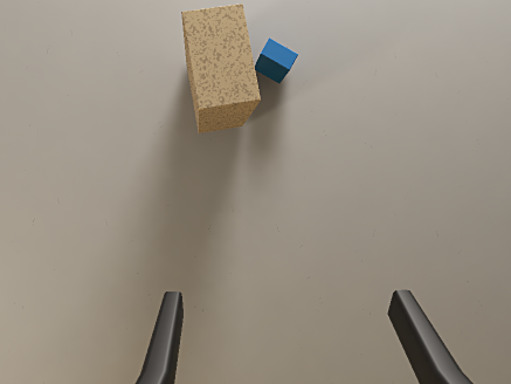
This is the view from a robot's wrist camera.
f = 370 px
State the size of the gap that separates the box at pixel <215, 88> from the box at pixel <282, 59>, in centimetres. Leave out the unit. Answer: 2.5
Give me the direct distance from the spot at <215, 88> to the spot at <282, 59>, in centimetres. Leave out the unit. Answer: 12.1
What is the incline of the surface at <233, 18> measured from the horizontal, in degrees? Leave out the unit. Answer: 0
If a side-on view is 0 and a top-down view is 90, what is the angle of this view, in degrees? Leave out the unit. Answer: 81
